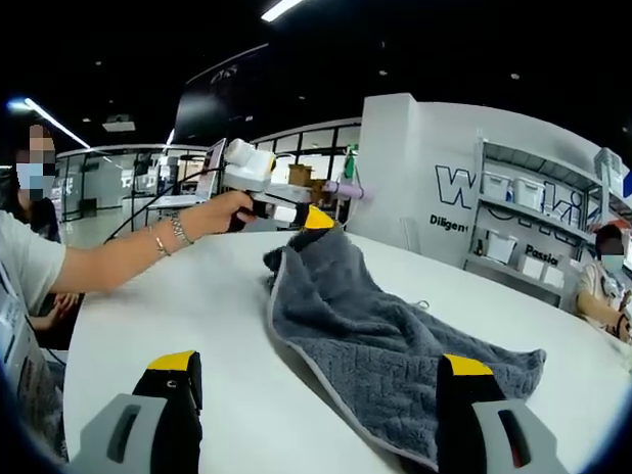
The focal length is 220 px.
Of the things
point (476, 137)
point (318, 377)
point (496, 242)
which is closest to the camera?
point (318, 377)

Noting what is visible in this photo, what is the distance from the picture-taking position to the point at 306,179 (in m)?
2.80

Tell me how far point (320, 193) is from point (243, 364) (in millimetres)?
2576

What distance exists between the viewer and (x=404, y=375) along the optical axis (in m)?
0.19

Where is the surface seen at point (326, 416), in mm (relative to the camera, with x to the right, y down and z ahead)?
(10, 169, 150)

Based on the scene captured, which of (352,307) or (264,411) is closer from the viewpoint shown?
(264,411)

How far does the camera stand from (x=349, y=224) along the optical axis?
2893 mm

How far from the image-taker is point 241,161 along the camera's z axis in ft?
0.91

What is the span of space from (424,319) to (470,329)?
116 millimetres

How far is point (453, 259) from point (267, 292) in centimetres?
224.3

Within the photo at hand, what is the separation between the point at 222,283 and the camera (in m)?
0.40

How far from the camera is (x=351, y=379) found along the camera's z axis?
0.19 metres

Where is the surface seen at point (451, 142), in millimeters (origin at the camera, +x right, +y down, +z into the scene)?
(1527, -1107, 1908)

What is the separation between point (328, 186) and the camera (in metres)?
2.42

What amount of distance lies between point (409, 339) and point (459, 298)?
308mm

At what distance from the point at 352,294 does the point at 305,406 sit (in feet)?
0.80

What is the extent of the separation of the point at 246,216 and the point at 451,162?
95.82 inches

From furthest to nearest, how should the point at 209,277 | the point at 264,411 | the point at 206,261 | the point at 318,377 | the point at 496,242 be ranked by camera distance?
the point at 496,242 > the point at 206,261 > the point at 209,277 > the point at 318,377 > the point at 264,411

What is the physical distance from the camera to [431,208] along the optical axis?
2.17m

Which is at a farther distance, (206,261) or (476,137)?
(476,137)

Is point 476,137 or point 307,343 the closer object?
point 307,343

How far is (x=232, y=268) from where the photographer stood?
48.0cm

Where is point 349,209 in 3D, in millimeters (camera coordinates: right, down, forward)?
(438, -361, 2799)
